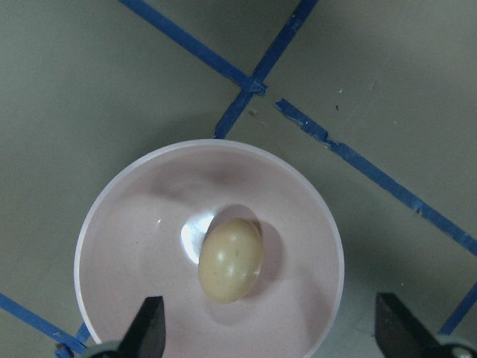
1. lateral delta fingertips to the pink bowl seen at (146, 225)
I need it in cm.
left: 7.6
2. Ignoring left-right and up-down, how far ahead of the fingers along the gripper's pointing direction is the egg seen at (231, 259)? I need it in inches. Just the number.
2.2
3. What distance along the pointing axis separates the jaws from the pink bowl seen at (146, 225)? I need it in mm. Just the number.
76
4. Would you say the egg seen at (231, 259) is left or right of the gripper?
left
